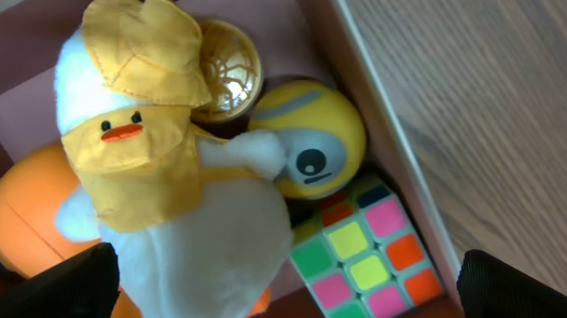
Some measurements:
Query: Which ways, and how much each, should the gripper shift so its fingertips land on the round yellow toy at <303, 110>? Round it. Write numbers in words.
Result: Right by one centimetre / up by one centimetre / forward by seven centimetres.
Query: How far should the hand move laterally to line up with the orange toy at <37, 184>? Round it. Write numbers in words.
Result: Left by eleven centimetres.
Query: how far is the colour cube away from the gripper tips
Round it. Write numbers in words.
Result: Eight centimetres.
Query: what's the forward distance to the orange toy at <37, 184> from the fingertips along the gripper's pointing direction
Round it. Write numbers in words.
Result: Five centimetres.
